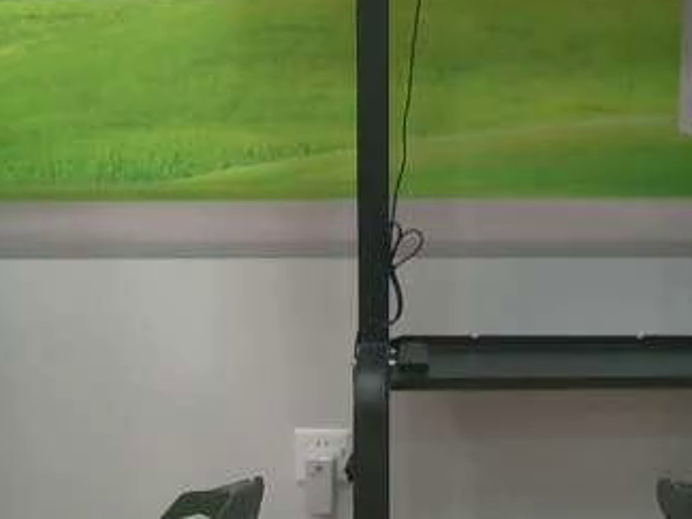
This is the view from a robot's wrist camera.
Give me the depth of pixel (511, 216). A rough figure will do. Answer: 120 centimetres.
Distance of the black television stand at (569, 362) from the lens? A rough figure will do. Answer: 99 centimetres.
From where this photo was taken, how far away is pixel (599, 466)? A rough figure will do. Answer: 122 centimetres.
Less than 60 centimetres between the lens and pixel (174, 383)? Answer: No.
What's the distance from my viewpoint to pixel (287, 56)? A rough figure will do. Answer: 121 centimetres.
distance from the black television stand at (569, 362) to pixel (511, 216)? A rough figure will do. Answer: 28 centimetres.
